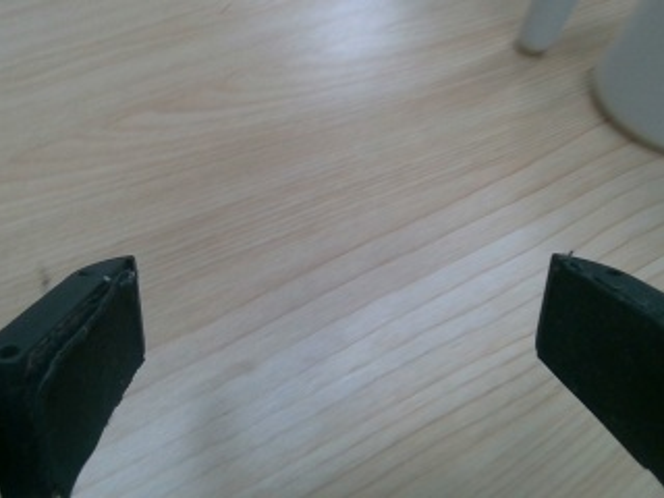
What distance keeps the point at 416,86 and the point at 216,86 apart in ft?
0.307

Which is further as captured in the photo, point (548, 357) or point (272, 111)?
point (272, 111)

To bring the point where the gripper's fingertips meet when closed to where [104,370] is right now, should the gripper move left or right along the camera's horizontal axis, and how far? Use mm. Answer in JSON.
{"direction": "left", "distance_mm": 38}

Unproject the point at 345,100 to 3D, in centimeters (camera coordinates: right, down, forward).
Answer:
(0.6, -6.8, 20.8)

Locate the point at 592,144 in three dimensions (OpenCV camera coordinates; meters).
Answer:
(0.113, -0.046, 0.207)

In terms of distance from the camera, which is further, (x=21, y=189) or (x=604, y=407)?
(x=21, y=189)

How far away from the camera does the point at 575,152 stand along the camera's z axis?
203mm

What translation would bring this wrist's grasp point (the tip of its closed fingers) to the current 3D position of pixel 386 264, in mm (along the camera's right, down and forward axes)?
(21, -2, 57)

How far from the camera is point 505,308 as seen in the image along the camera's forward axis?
0.545ft

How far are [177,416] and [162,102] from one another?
5.43 inches

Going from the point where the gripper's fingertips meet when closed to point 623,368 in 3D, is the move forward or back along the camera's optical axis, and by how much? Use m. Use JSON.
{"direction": "back", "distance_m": 0.036}

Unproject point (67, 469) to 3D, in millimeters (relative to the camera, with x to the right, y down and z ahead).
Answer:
(-40, 33, 64)

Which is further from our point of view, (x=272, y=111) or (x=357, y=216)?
(x=272, y=111)

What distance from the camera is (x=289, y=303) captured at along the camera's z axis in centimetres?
16.0

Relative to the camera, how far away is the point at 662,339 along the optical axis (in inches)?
2.79

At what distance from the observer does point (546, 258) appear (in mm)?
177

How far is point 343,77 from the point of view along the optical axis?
8.46 inches

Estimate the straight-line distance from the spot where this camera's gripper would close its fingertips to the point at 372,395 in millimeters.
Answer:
54

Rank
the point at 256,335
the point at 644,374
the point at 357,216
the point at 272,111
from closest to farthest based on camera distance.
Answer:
the point at 644,374 → the point at 256,335 → the point at 357,216 → the point at 272,111

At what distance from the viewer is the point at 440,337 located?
6.26 inches

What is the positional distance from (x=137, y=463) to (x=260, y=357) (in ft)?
0.160

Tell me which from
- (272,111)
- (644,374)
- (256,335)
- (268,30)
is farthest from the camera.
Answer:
(268,30)

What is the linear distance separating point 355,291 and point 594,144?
12.9cm

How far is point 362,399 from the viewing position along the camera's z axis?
5.77 inches

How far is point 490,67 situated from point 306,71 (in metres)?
0.090

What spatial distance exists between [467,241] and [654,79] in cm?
9.9

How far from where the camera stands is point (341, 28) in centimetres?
23.2
